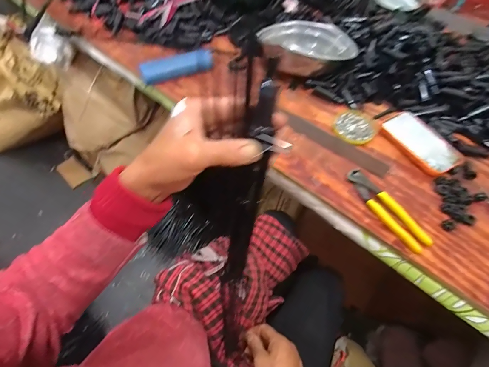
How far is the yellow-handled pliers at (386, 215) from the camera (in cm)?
48.3
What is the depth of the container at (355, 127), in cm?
57.8
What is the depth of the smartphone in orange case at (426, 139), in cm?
54.9
